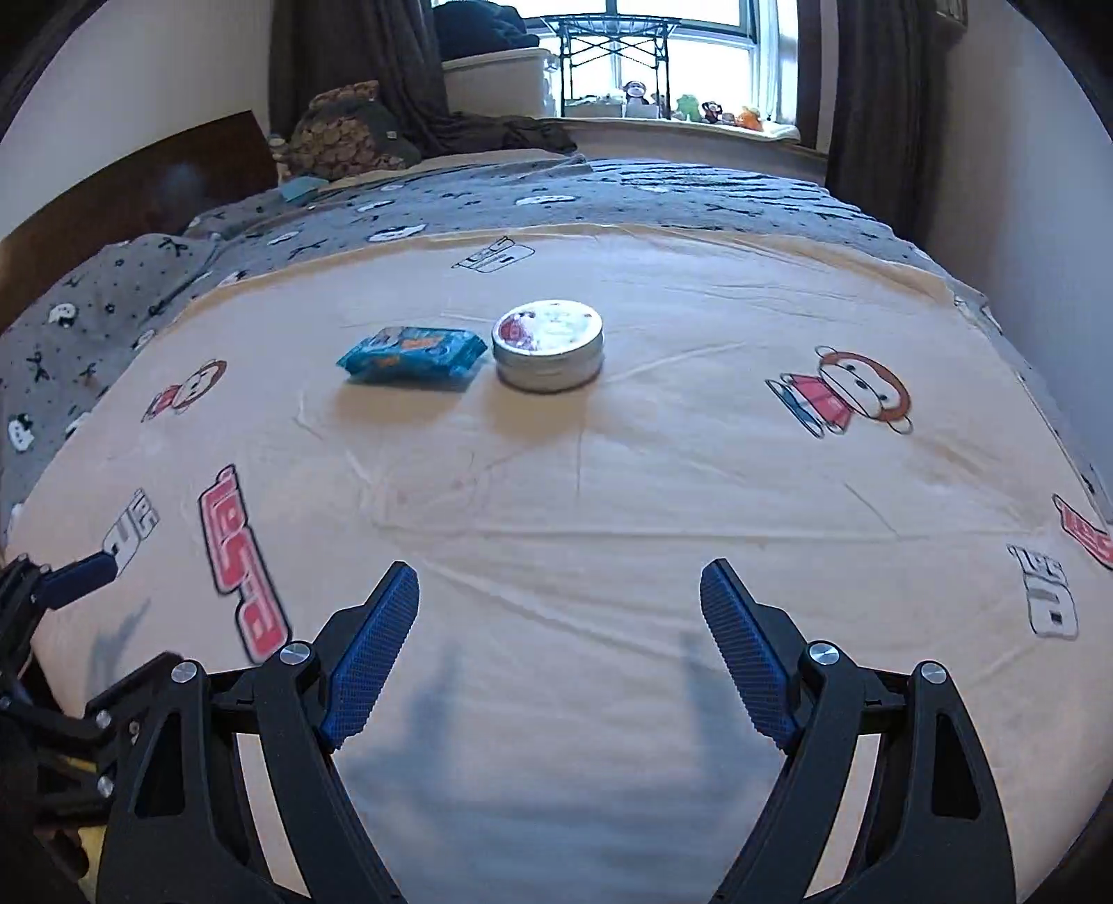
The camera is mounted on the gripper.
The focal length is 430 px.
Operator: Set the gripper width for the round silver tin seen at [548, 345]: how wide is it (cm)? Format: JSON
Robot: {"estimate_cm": 6.6}
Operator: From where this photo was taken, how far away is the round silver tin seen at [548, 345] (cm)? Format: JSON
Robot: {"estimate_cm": 23.8}
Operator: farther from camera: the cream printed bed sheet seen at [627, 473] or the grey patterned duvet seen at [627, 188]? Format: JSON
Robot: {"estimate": "grey patterned duvet"}
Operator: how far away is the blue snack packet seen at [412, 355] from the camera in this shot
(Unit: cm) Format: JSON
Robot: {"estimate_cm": 25.0}
